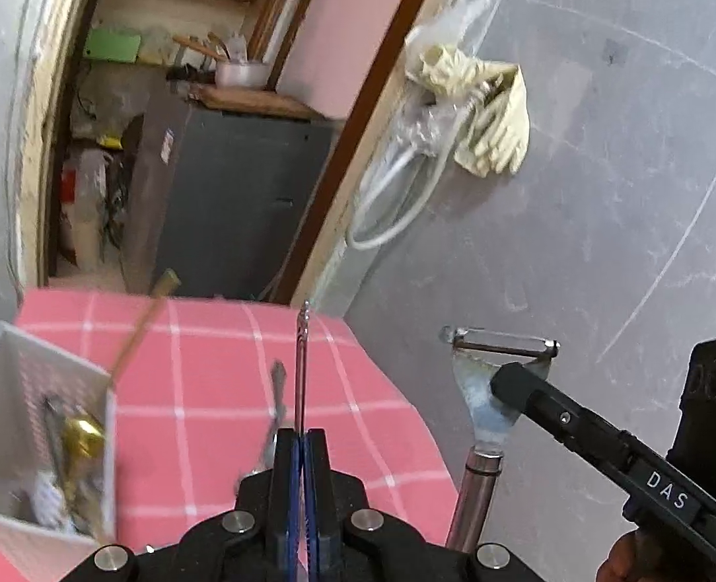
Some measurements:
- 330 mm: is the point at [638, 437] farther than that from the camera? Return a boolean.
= True
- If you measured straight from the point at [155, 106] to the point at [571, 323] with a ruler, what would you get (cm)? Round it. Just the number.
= 138
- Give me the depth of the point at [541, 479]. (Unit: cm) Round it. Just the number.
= 67
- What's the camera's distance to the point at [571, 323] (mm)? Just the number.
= 667
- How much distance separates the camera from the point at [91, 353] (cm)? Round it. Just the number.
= 36
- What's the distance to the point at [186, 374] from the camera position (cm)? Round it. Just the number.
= 40
